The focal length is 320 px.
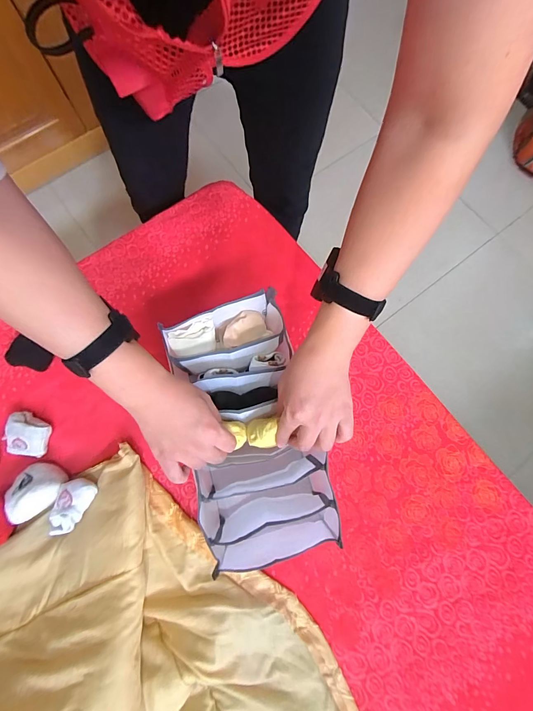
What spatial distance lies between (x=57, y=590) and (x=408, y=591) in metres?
0.52

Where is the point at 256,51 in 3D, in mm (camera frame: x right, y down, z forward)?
(-13, -406, 431)

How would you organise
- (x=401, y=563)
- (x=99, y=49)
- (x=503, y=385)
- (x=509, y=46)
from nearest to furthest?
(x=509, y=46), (x=99, y=49), (x=401, y=563), (x=503, y=385)

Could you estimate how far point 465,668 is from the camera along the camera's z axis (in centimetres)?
47.9

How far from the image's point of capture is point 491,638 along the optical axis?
1.592ft

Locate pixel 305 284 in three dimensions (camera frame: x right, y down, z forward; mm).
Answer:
(74, -133, 602)

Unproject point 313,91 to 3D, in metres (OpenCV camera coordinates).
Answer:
(0.077, -0.431, 0.525)

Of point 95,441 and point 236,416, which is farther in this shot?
point 95,441

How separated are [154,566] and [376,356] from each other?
49.4cm

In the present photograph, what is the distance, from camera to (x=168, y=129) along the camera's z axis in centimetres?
59.1

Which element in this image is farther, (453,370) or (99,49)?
(453,370)

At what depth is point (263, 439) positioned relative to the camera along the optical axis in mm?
443

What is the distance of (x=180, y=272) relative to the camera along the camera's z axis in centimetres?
61.5

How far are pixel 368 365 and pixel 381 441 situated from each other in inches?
5.17

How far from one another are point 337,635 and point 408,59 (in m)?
0.69

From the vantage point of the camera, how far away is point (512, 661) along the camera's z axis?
0.48 meters

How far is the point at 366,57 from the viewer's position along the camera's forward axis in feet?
3.33

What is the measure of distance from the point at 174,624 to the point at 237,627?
92 mm

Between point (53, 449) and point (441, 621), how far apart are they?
0.67 metres

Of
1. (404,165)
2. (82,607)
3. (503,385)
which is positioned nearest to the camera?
(404,165)

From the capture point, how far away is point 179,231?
24.78 inches

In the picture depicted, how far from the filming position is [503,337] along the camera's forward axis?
1.24m

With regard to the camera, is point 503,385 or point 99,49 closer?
point 99,49
